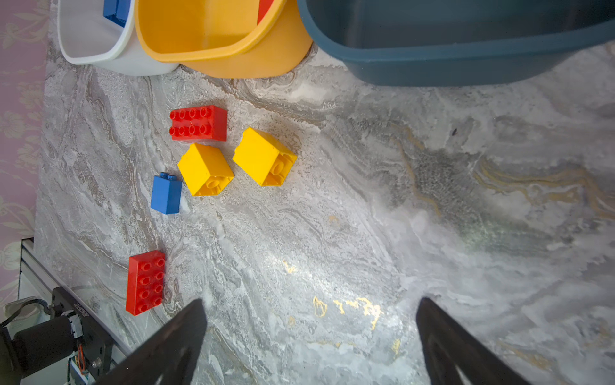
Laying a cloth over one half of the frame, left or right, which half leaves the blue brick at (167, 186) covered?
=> Left
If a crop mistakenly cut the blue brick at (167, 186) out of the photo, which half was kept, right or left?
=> Right
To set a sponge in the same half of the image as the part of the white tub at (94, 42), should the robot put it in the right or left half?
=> Left
